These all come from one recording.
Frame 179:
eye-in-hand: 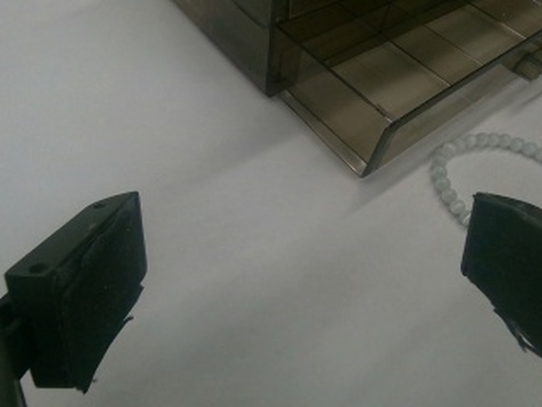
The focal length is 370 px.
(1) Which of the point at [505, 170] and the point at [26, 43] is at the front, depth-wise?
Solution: The point at [505, 170].
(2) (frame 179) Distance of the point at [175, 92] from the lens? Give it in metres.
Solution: Roughly 0.180 m.
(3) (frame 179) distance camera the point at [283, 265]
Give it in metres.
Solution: Roughly 0.135 m.
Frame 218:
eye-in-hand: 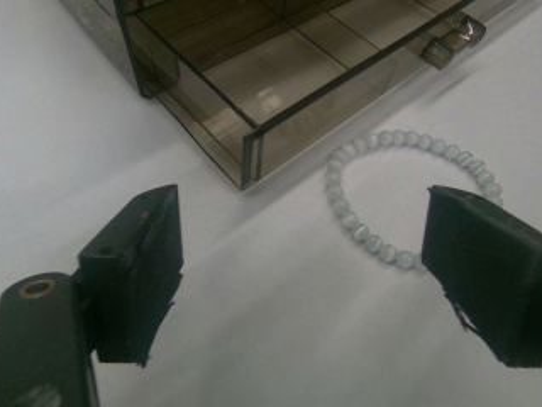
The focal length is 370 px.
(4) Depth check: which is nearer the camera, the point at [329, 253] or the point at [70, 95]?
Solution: The point at [329, 253].
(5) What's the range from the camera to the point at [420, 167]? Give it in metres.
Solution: Roughly 0.149 m.
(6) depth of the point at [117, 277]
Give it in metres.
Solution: Roughly 0.062 m.
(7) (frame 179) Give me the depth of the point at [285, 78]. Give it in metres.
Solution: Roughly 0.171 m.
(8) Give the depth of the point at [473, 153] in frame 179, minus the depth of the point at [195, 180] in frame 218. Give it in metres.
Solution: 0.032 m.
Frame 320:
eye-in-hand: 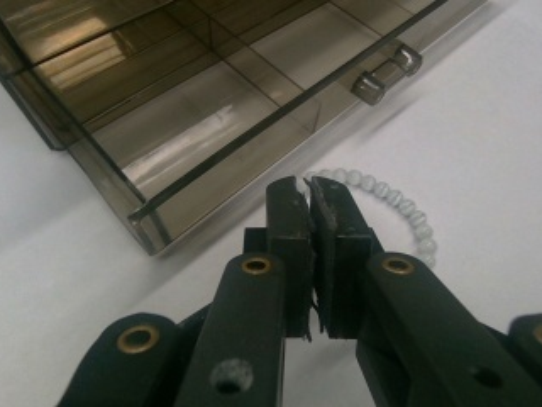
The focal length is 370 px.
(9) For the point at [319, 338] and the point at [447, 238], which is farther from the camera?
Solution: The point at [447, 238].
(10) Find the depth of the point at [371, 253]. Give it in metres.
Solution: Roughly 0.079 m.
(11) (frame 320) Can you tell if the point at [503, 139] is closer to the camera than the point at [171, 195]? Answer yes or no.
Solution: No.
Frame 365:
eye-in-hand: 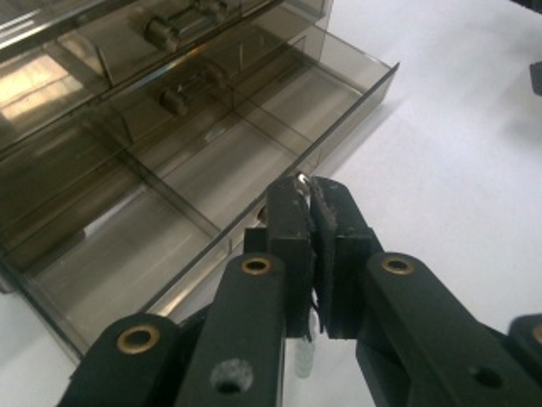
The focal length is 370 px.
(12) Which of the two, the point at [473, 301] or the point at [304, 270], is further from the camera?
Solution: The point at [473, 301].
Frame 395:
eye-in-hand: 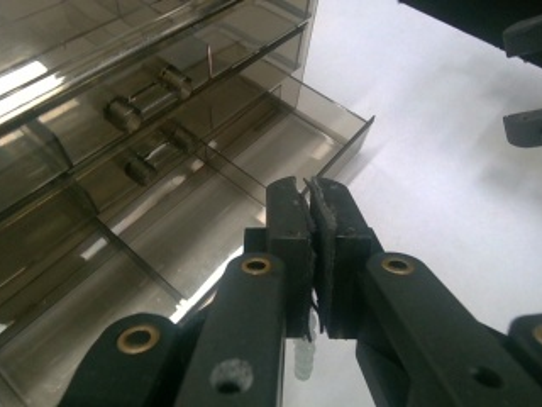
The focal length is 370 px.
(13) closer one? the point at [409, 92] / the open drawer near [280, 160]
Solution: The open drawer near [280, 160].
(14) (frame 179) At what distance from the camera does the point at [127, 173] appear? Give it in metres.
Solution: Roughly 0.153 m.
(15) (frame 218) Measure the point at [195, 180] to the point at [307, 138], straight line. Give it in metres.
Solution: Roughly 0.045 m.
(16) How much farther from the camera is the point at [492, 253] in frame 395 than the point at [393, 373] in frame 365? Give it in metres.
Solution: 0.149 m.
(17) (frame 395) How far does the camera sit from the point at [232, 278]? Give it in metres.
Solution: Roughly 0.069 m.
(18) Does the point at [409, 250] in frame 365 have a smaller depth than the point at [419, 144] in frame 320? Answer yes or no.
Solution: No.
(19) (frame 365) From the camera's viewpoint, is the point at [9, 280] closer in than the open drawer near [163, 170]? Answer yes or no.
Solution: Yes.
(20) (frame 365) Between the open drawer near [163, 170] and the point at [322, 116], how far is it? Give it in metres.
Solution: Roughly 0.105 m.
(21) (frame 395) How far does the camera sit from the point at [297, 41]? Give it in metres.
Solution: Roughly 0.211 m.
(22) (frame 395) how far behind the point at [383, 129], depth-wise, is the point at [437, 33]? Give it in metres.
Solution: Roughly 0.078 m.
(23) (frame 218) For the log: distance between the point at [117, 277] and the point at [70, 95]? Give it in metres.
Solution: Roughly 0.126 m.
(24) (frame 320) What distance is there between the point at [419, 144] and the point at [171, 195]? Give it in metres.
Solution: Roughly 0.109 m.
